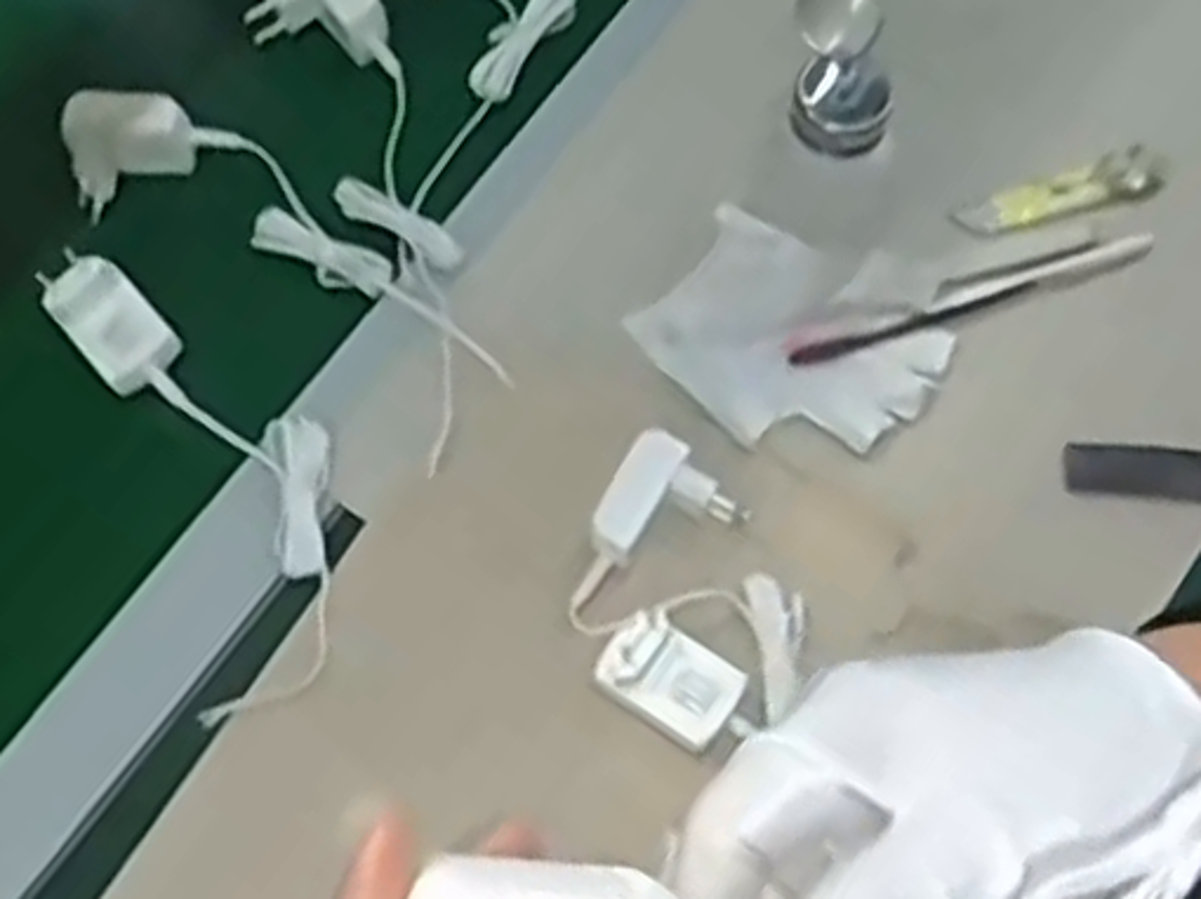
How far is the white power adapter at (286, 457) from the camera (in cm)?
66.4
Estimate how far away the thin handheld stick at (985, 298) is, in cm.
68.2
